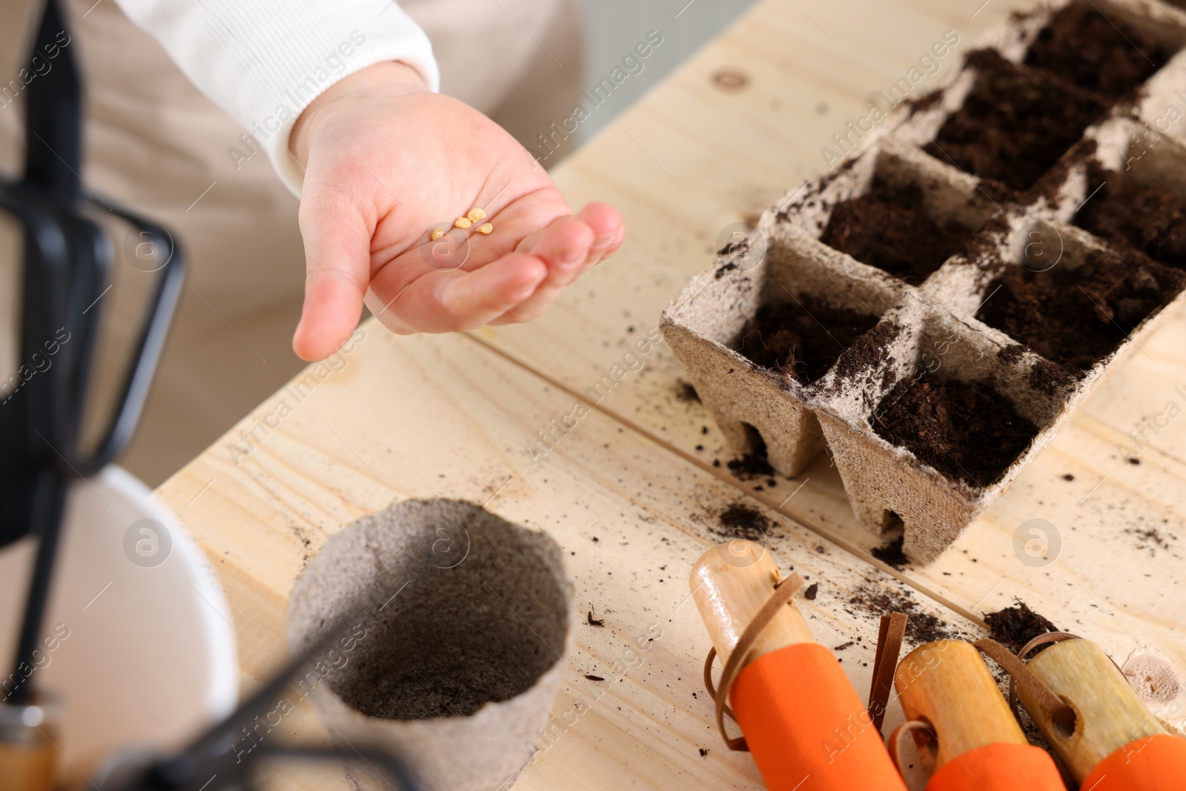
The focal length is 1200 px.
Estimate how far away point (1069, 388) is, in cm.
31.8
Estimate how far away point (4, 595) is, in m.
0.27
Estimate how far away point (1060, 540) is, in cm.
34.5
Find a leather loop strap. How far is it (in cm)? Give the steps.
Position in the image: (740, 657)
Endpoints: (717, 729), (792, 571)
Span in pixels = sqrt((792 - 717)^2 + (729 - 571)^2) = 175 px
Physical span: about 4.2 cm
Distance from the camera = focal length * physical span / span in pixels = 1200 * 4.2 / 175 = 28.8 cm
